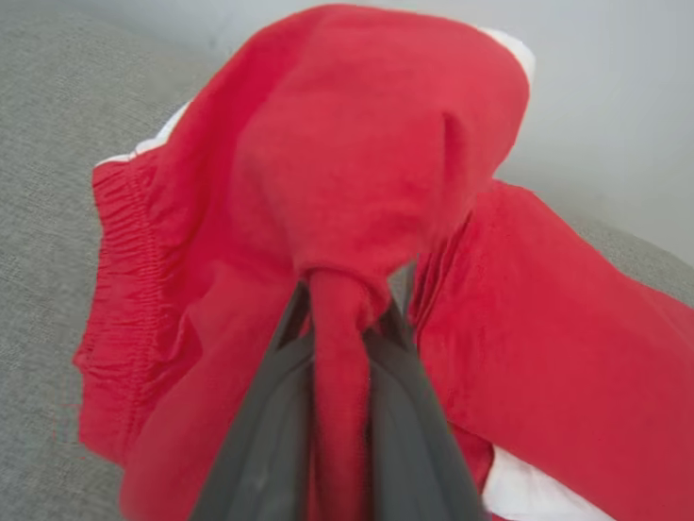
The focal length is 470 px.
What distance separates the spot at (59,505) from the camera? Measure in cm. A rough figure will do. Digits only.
14
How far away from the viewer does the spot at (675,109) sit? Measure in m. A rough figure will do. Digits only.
0.36
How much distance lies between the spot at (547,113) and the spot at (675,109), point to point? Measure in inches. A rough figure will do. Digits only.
4
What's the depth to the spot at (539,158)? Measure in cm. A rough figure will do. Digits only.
43
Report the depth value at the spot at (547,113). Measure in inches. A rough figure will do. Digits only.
15
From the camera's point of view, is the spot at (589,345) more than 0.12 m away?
yes
